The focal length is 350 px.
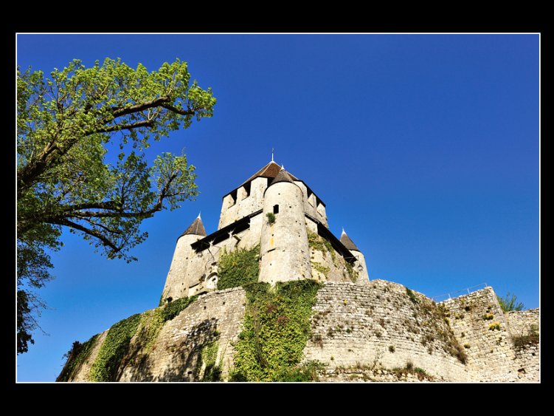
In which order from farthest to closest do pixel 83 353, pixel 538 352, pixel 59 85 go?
pixel 83 353 > pixel 538 352 > pixel 59 85

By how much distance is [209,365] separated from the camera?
1469 centimetres

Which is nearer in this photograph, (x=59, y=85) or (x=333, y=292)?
(x=59, y=85)

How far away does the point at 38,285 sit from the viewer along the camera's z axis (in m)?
22.5

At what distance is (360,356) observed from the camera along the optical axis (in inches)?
539

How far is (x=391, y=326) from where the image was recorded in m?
14.9

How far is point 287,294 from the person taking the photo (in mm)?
15896

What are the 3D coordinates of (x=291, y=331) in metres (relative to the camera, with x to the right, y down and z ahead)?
(0.61, 5.06, 14.44)

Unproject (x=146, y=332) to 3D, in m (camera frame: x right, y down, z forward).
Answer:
(-6.79, 6.49, 18.32)

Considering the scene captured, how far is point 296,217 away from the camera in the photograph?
20543 mm

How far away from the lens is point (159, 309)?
19.0 meters

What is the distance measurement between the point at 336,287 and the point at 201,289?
10.9 metres

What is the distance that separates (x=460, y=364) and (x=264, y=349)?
8.68 metres

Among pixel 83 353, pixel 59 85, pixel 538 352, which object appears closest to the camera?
pixel 59 85

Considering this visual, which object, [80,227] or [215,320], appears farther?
[215,320]

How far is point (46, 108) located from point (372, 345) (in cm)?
1439

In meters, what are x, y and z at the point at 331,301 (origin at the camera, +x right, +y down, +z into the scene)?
(2.42, 4.11, 15.53)

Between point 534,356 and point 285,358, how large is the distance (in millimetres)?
10146

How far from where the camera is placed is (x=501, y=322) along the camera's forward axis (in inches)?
613

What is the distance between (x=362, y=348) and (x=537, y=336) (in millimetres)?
7529

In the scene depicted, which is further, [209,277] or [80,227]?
[209,277]

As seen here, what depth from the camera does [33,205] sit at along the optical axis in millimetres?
11261

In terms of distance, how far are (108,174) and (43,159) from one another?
8.49 ft
